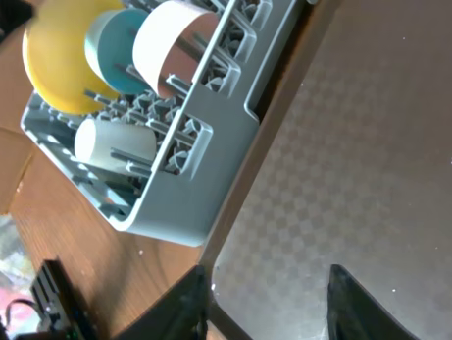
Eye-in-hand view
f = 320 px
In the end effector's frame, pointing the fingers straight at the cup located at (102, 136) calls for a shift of 20.2 centimetres left and 4.8 centimetres down.
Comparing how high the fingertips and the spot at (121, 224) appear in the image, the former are lower.
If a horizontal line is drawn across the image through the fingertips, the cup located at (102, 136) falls above it.
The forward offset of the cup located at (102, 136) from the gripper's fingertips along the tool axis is 30.4 centimetres.
